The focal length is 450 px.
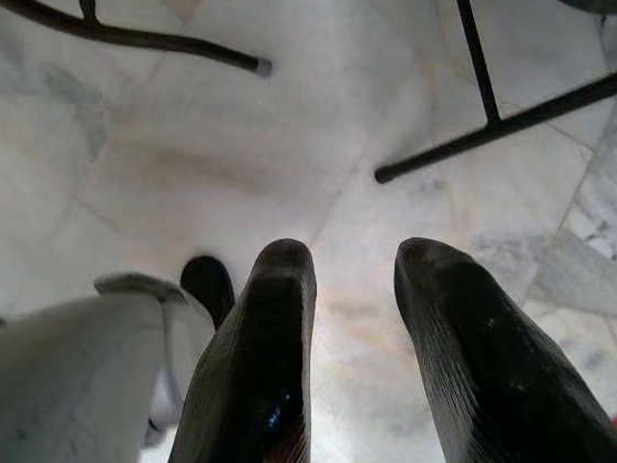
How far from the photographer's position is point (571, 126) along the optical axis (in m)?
0.709

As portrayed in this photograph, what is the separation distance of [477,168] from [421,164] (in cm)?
13.2

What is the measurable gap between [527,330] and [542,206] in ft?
2.334

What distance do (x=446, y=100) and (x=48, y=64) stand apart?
1.932ft

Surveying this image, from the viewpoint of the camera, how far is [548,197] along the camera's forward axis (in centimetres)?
69.5

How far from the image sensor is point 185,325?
0.286 meters

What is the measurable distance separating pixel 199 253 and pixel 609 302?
2.074 ft

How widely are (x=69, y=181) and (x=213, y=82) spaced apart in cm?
24.7

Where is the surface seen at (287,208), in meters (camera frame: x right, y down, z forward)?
(-0.031, -0.032, 0.647)

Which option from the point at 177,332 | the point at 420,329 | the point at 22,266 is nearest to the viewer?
the point at 420,329

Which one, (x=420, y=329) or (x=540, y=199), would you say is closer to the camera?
(x=420, y=329)

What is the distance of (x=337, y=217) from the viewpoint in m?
0.654

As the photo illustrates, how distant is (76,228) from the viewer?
2.037 ft

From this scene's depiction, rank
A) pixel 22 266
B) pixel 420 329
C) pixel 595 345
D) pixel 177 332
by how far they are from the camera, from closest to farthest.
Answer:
pixel 420 329, pixel 177 332, pixel 22 266, pixel 595 345

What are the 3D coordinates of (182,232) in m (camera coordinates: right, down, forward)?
(-0.179, 0.002, 0.632)

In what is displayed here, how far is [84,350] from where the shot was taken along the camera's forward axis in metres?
0.164

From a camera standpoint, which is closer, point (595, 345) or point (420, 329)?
point (420, 329)

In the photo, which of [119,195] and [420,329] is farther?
[119,195]

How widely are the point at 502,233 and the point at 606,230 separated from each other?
177mm

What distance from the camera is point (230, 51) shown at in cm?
59.1

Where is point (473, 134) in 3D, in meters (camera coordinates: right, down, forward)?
(0.197, -0.115, 0.533)

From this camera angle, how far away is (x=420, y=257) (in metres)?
0.085

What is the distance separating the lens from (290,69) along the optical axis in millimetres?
662
